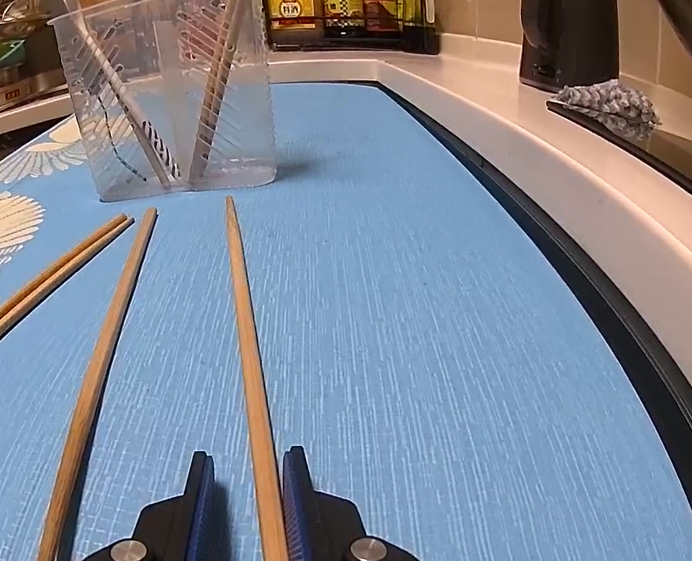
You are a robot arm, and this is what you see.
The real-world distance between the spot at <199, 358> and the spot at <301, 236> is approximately 10 centimetres.
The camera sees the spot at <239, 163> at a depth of 31 centimetres.
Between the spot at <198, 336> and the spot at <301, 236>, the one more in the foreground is the spot at <198, 336>.
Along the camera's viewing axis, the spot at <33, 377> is 14 centimetres out.
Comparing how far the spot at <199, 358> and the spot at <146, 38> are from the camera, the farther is the spot at <146, 38>.
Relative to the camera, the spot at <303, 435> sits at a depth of 13 centimetres.
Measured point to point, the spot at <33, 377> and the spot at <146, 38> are 23 centimetres apart.
